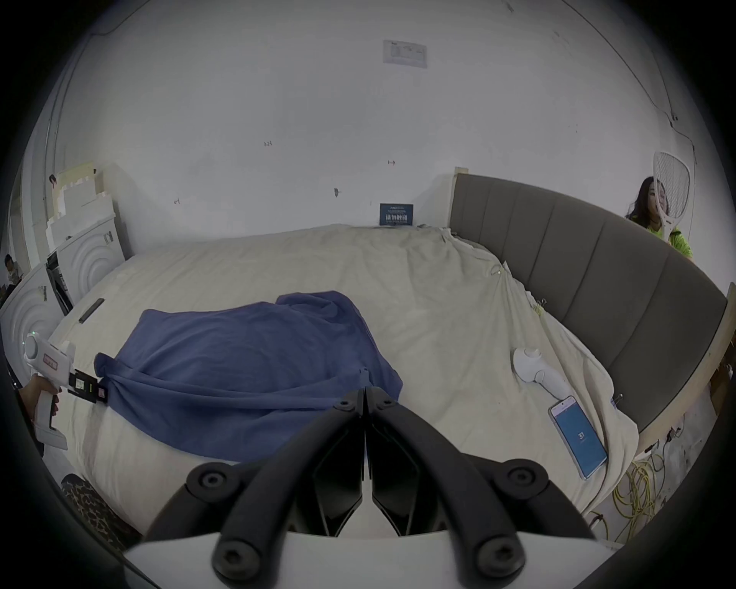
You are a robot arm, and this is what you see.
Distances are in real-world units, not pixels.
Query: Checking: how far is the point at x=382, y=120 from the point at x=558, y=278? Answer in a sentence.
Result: The distance from the point at x=382, y=120 to the point at x=558, y=278 is 39.0 in.
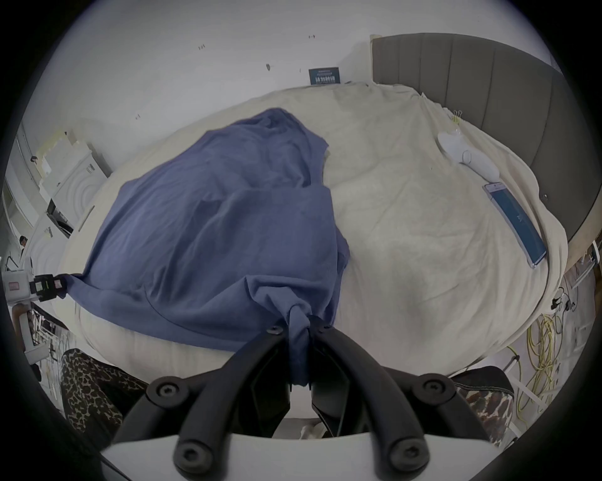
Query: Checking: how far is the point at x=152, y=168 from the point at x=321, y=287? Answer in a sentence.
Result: The distance from the point at x=152, y=168 to the point at x=321, y=287 is 24.4 in.
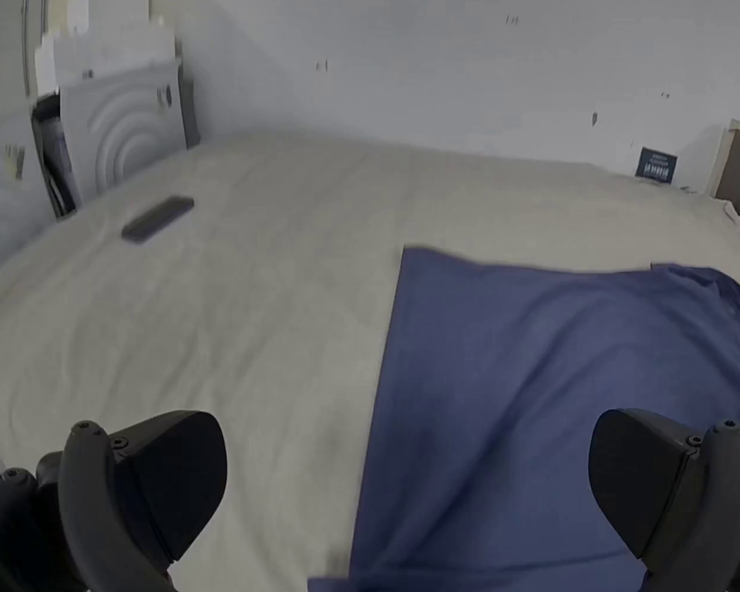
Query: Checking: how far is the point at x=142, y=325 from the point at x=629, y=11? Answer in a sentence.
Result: The distance from the point at x=142, y=325 to the point at x=629, y=11 is 58.8 in.
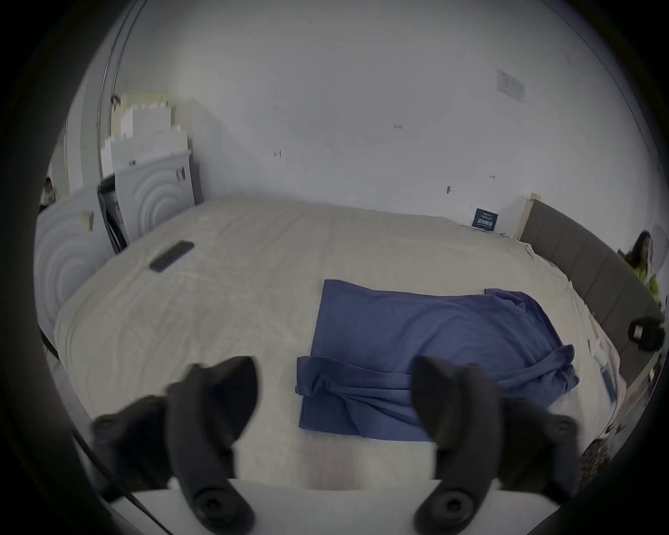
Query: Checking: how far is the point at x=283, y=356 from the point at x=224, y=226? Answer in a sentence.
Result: The distance from the point at x=283, y=356 to the point at x=224, y=226 is 23.9 in.
